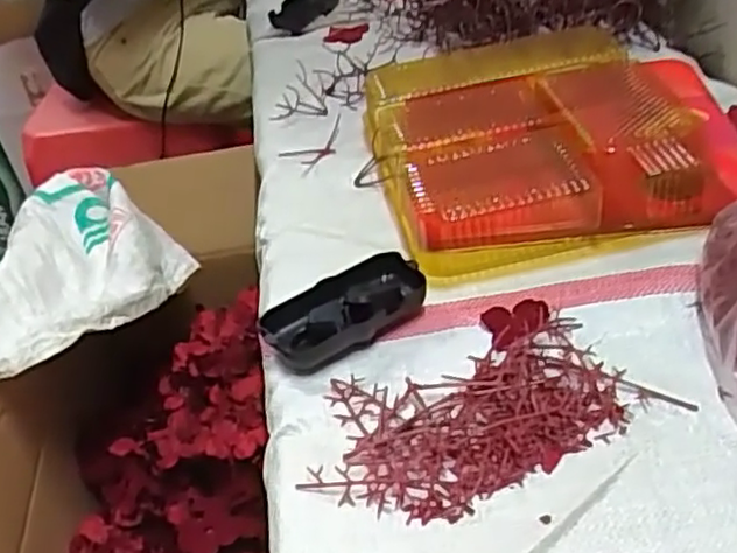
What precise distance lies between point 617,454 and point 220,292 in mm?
674

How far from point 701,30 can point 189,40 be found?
0.635m

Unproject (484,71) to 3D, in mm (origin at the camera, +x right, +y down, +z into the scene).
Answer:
(102, -179, 698)

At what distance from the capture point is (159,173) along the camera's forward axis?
3.300 ft

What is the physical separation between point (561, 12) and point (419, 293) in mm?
443

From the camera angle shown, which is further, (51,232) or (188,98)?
(188,98)

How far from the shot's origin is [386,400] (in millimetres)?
465

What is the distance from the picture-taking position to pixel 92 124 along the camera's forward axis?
1132 mm

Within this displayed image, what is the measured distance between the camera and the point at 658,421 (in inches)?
17.27

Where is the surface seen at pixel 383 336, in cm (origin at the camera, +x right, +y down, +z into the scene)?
(1.0, 4.0, 52.9)

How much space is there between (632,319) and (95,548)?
596mm

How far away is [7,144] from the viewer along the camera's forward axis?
1451 mm

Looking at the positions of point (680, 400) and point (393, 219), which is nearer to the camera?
point (680, 400)

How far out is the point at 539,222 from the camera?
0.570 meters

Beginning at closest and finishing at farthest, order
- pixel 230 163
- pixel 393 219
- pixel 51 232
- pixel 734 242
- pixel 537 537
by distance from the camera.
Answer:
1. pixel 537 537
2. pixel 734 242
3. pixel 393 219
4. pixel 51 232
5. pixel 230 163

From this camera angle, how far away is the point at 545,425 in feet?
1.442

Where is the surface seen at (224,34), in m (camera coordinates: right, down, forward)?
(-0.197, -0.331, 1.088)

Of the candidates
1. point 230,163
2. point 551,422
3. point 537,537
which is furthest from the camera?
point 230,163

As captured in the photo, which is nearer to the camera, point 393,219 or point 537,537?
point 537,537

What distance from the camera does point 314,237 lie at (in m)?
0.609

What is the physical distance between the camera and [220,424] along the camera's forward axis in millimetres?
785

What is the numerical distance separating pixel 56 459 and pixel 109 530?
0.094 meters

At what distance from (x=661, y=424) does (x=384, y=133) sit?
32.9cm
